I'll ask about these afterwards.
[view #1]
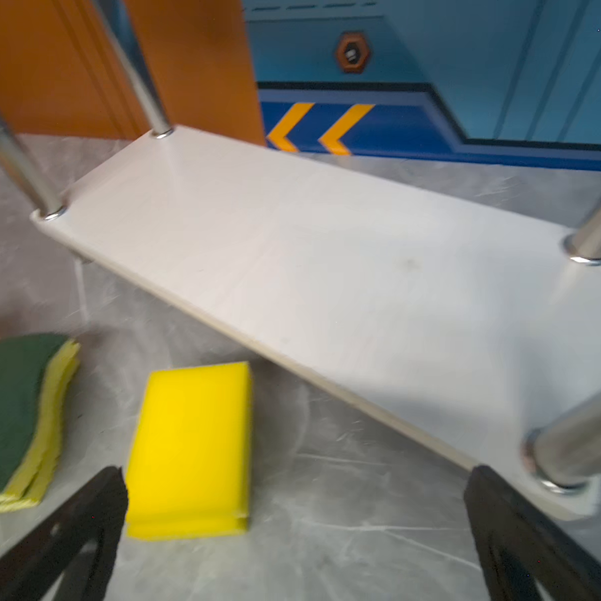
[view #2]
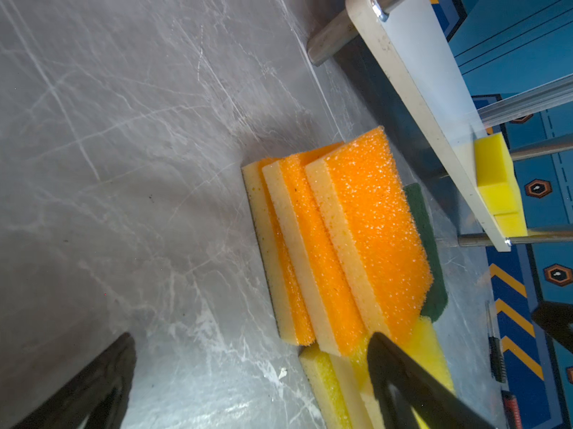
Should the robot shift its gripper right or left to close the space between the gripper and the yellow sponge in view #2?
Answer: right
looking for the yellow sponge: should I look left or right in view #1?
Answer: left
